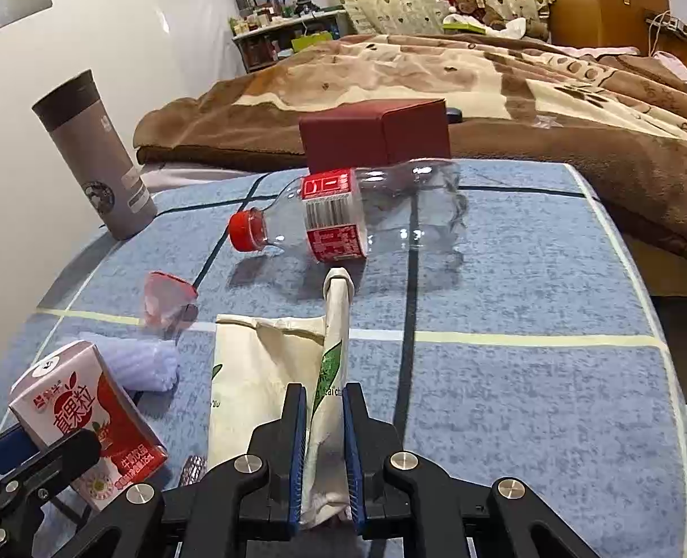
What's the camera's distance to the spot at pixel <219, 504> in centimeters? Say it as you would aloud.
Six centimetres

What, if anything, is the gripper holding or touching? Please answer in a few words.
A cream paper bag with green print

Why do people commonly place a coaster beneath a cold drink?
A coaster protects the surface beneath from moisture that condenses on the outside of the glass.

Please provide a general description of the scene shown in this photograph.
A black two-jawed gripper reaches over a surface covered with a blue cloth patterned with dark and pale lines, on which a tumbler, an empty plastic drink container, a drink carton, a dark red box and a cream paper item are placed. Behind it is a bed with a brown and beige patterned blanket, and a cluttered shelf is visible in the background.

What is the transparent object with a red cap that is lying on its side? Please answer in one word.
Bottle

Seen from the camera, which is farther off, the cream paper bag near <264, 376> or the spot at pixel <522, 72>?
The spot at pixel <522, 72>

